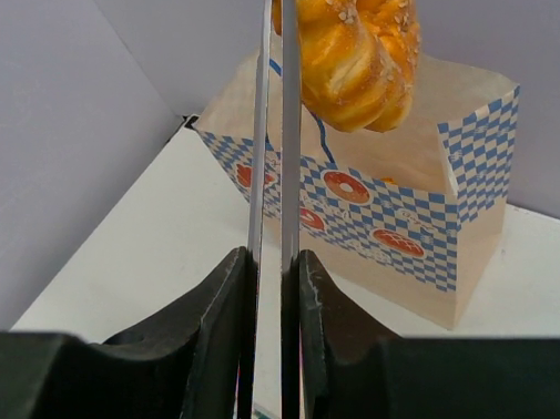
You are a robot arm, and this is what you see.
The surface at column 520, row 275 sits 53.7 cm from the camera.
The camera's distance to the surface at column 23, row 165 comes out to 73.1 cm.
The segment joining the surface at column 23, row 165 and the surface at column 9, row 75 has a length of 14.4 cm.
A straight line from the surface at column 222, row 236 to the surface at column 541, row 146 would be 47.4 cm long.
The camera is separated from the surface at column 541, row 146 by 48.4 cm.
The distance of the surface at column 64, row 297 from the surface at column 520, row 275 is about 71.3 cm.
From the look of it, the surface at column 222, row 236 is 72.1 cm from the camera.
